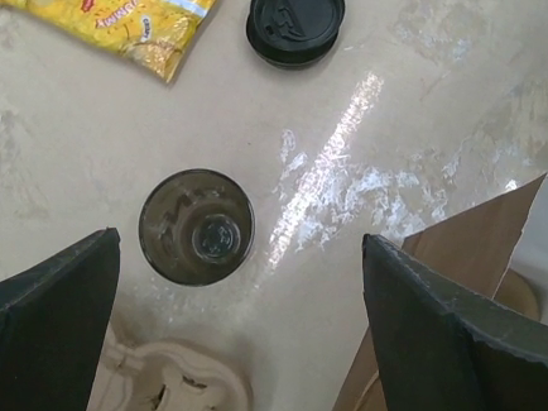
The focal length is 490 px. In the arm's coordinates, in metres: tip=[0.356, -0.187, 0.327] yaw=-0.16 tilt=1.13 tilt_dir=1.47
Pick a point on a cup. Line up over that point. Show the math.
Cup: at (197, 225)
Where the gripper would land: (293, 288)
Error right in the picture ~ -0.089 m
Error up in the picture ~ 0.058 m
Picture right, in the arm's axes = (cos(yaw), sin(yaw)) = (cos(-0.16), sin(-0.16)) = (0.987, -0.159)
Picture up, in the arm's axes = (-sin(yaw), cos(yaw)) = (0.159, 0.987)
Move = error right * picture right + error up * picture up = -0.089 * (0.987, -0.159) + 0.058 * (0.159, 0.987) = (-0.079, 0.071) m
Goal = tip + move = (0.356, -0.187) + (-0.079, 0.071) = (0.277, -0.116) m
Distance to move = sqrt((-0.079)**2 + 0.071**2) = 0.106 m
Lined up before moving (within 0.02 m)? 0.106 >= 0.02, so no
